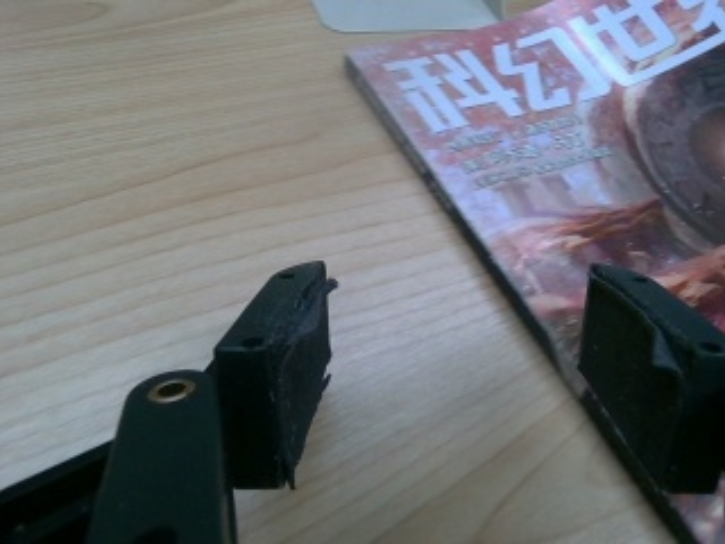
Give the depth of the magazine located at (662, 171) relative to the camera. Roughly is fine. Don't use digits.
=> Six inches
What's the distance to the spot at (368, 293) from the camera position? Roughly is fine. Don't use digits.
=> Five inches
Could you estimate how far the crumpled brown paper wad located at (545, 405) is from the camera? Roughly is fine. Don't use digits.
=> Not found
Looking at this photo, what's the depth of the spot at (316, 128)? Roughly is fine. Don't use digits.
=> Seven inches
